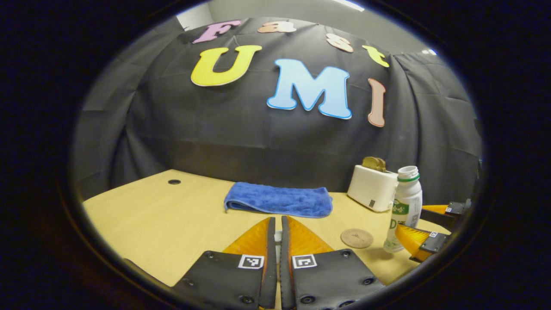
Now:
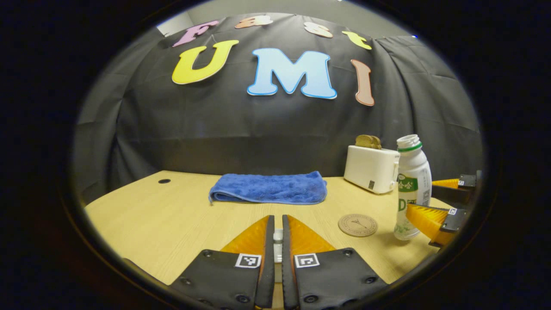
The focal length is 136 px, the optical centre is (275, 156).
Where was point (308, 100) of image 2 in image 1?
[324, 119]
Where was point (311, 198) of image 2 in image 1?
[317, 212]
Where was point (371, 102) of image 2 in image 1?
[381, 123]
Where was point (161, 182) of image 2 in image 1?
[171, 183]
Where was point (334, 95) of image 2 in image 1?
[349, 116]
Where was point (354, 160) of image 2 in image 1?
[359, 179]
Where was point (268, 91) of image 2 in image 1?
[287, 105]
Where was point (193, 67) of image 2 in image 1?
[214, 69]
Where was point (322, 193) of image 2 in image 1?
[328, 208]
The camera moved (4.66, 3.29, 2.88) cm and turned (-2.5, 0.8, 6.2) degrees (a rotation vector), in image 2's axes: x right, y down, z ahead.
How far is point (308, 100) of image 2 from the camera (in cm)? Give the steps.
In image 1: (324, 119)
Lens distortion: too large to triangulate
Depth: about 54.1 cm
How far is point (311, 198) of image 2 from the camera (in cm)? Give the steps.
In image 1: (317, 212)
Lens distortion: too large to triangulate
Depth: about 37.0 cm
